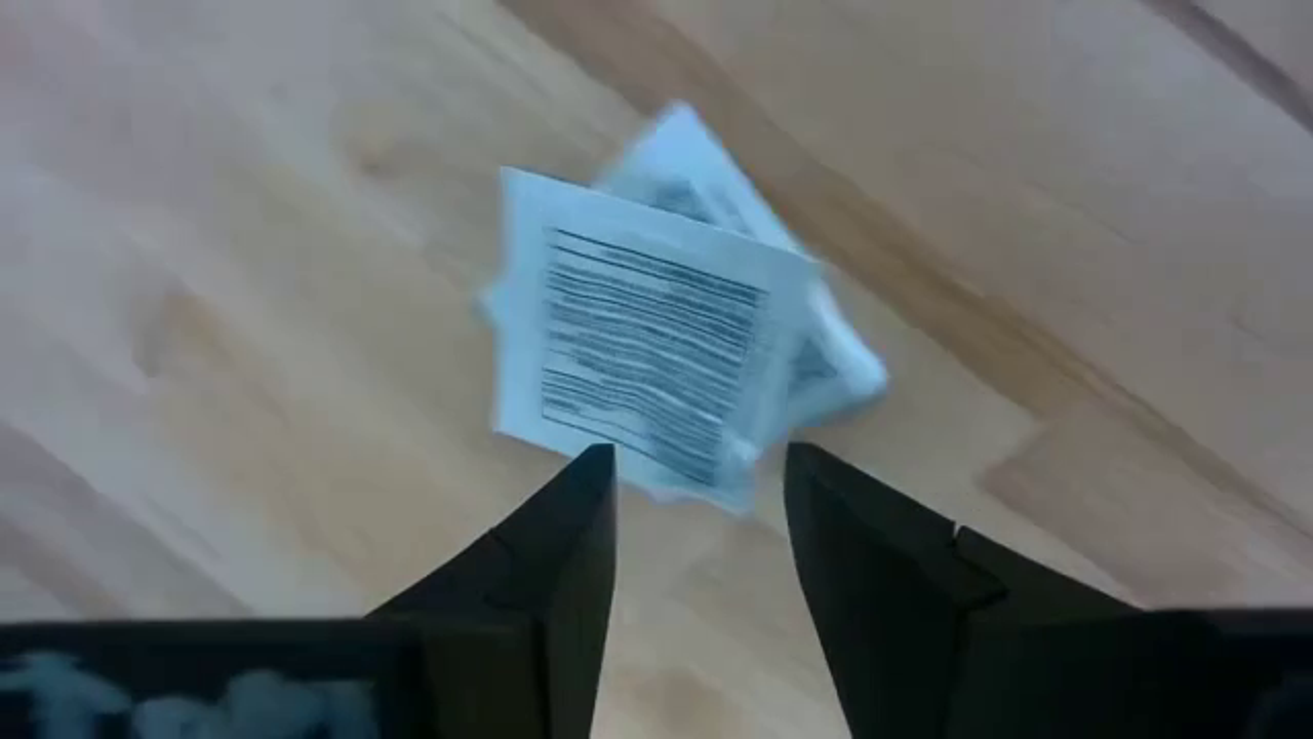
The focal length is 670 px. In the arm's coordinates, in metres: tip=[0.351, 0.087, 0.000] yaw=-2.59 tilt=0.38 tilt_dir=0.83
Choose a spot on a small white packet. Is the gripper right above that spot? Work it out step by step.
Small white packet: at (649, 304)
Spot straight below the gripper: (724, 473)
Error right in the image ≈ -0.014 m
Error up in the image ≈ 0.027 m
Image right, in the arm's axes = (cos(yaw), sin(yaw)) = (cos(-2.59), sin(-2.59)) = (-0.852, -0.524)
Image up, in the arm's axes = (-sin(yaw), cos(yaw)) = (0.524, -0.852)
Move = error right × image right + error up × image up = -0.014 × (-0.852, -0.524) + 0.027 × (0.524, -0.852) = (0.026, -0.016) m
Target = tip + move = (0.351, 0.087) + (0.026, -0.016) = (0.377, 0.071) m
Length of the move = √(0.026² + (-0.016)²) = 0.031 m
Lined up (within 0.02 m)? 0.031 ≥ 0.02, so no
